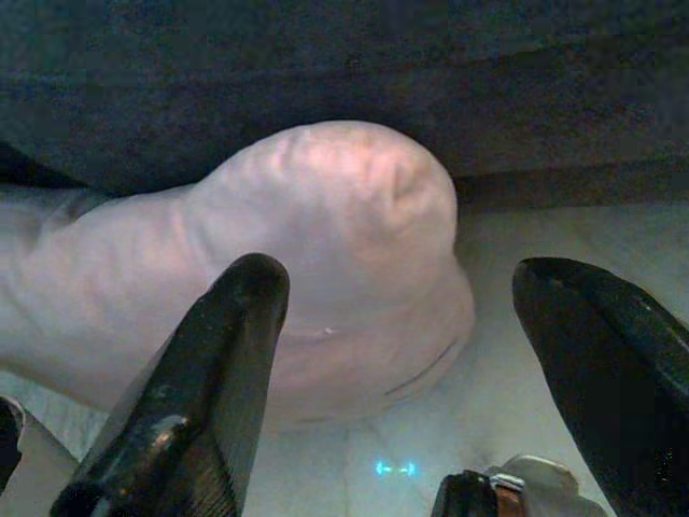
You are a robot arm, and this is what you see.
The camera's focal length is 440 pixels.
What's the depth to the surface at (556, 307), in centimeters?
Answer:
8.3 cm
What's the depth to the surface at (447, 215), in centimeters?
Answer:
22.0 cm
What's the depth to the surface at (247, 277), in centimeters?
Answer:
8.3 cm
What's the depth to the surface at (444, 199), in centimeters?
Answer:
21.4 cm
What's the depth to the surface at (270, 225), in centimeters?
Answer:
20.4 cm
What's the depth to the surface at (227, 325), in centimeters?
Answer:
6.7 cm
